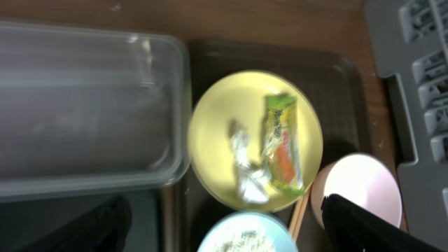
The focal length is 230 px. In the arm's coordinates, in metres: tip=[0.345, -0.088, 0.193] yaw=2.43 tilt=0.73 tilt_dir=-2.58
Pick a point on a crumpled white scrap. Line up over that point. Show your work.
Crumpled white scrap: pixel (245, 168)
Going straight down, the gripper lands at: (183, 189)
Offset right in the picture ≈ 0.076 m
Offset up in the picture ≈ 0.027 m
Picture right, in the arm's axes = (cos(yaw), sin(yaw)) = (cos(2.43), sin(2.43)) = (-0.757, 0.653)
Picture up, in the arm's axes = (-sin(yaw), cos(yaw)) = (-0.653, -0.757)
Move = offset right × picture right + offset up × picture up = 0.076 × (-0.757, 0.653) + 0.027 × (-0.653, -0.757) = (-0.075, 0.029) m
Target = tip + move = (0.345, -0.088) + (-0.075, 0.029) = (0.270, -0.059) m
Distance to move = √((-0.075)² + 0.029²) = 0.080 m
Lined up before the move (within 0.02 m)? 0.080 ≥ 0.02, so no
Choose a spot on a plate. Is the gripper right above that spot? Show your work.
Plate: pixel (211, 141)
Going straight down, the gripper lands at: (183, 189)
Offset right in the picture ≈ 0.032 m
Offset up in the picture ≈ 0.062 m
Picture right, in the arm's axes = (cos(yaw), sin(yaw)) = (cos(2.43), sin(2.43)) = (-0.757, 0.653)
Picture up, in the arm's axes = (-sin(yaw), cos(yaw)) = (-0.653, -0.757)
Move = offset right × picture right + offset up × picture up = 0.032 × (-0.757, 0.653) + 0.062 × (-0.653, -0.757) = (-0.065, -0.026) m
Target = tip + move = (0.345, -0.088) + (-0.065, -0.026) = (0.280, -0.114) m
Distance to move = √((-0.065)² + (-0.026)²) = 0.070 m
Lined up (within 0.02 m)? 0.070 ≥ 0.02, so no
